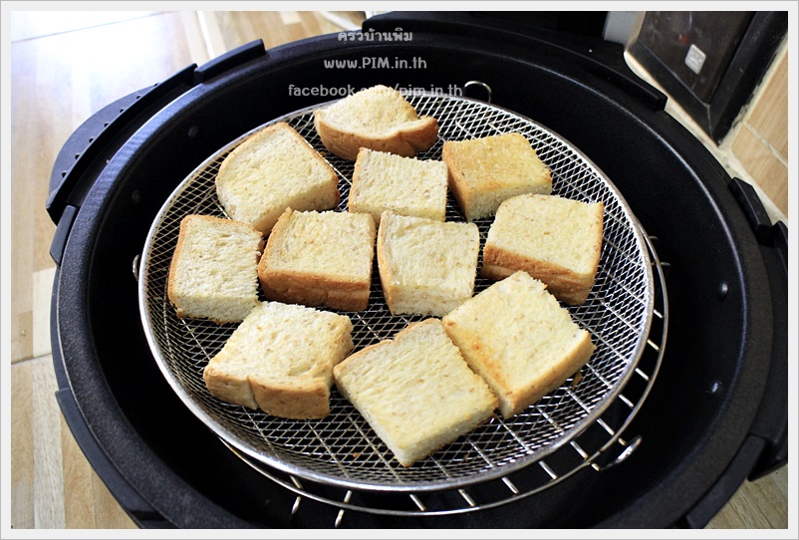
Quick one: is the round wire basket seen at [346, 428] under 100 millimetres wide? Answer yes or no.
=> No
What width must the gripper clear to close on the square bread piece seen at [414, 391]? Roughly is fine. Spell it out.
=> Sixty-three millimetres
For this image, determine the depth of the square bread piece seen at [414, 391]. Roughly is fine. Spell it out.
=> Three hundred eighty-nine millimetres
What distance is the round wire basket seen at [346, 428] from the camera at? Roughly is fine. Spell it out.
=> Four hundred five millimetres
